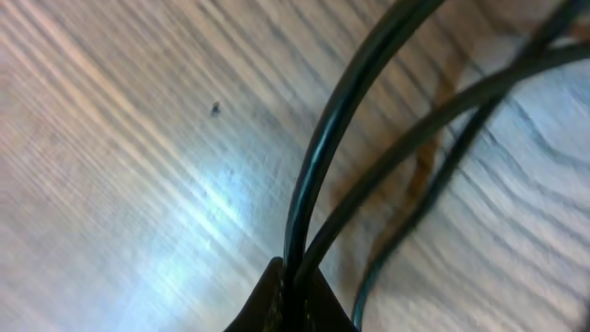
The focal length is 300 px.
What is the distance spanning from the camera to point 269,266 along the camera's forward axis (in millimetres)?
84

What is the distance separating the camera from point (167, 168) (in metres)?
0.126

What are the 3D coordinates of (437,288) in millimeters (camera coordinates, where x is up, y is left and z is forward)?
(-47, -54, 113)

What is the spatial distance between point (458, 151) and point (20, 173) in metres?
0.198

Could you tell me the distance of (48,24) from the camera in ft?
0.385

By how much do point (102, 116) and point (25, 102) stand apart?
0.137 feet

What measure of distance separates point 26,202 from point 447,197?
0.657 feet

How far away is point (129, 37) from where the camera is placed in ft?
0.363

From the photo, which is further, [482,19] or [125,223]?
[125,223]

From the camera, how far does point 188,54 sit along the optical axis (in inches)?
4.21

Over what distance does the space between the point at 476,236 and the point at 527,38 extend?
63mm

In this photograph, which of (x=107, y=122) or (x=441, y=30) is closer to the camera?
(x=441, y=30)

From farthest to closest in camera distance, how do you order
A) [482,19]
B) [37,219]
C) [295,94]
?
[37,219]
[295,94]
[482,19]

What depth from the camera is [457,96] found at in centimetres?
8.8

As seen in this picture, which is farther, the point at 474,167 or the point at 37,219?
the point at 37,219

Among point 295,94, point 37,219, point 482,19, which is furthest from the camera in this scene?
point 37,219

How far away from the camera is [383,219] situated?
108 mm

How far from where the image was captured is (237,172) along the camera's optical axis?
11.7cm

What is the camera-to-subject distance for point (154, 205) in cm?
13.4

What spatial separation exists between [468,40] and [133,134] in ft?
0.411

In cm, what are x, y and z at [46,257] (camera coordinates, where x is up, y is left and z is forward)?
(-5.1, 13.9, 16.8)

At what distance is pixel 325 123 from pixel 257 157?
0.099ft

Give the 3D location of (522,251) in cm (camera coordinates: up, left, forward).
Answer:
(-2.9, -7.7, 10.0)
